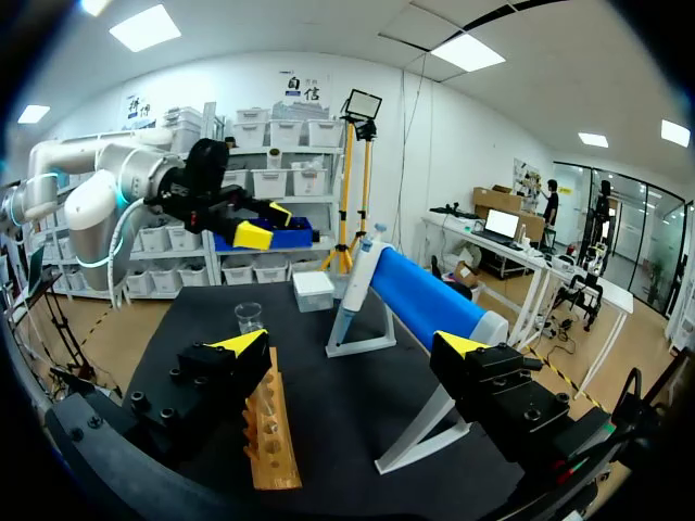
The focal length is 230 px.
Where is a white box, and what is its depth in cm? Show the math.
Position in the image: (312, 289)
Edge pixels: (295, 293), (334, 287)
Size in the image = √((334 − 295)² + (293 − 287)²) = 39 px
Real size ≈ 11.3 cm
Depth = focal length × real size / size in the image = 230 × 11.3 / 39 = 66.6 cm
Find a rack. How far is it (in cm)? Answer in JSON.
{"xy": [270, 436], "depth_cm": 20.1}
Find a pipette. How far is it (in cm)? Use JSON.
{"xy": [354, 293], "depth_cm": 36.2}
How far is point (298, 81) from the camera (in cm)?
187.5
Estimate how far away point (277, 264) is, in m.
2.145
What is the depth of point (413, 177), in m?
2.628
